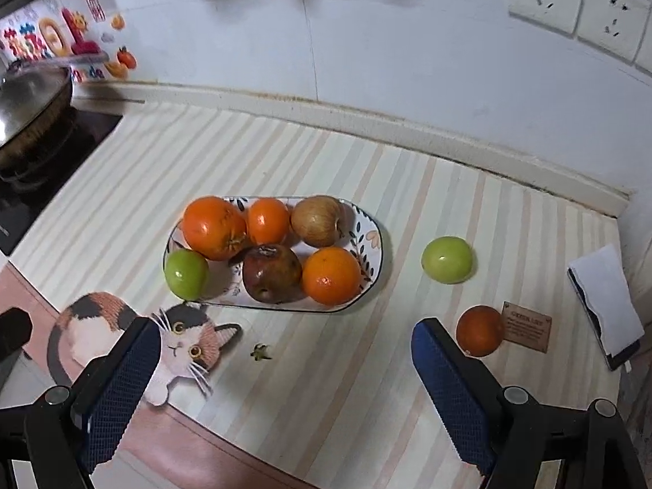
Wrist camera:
The green fruit at (447, 259) appears at a camera distance of 0.36 m.
The dark brown fruit at (273, 272) is approximately 0.06 m in width.
The z-distance from the camera to the dark brown fruit at (273, 272) is 0.37 m.
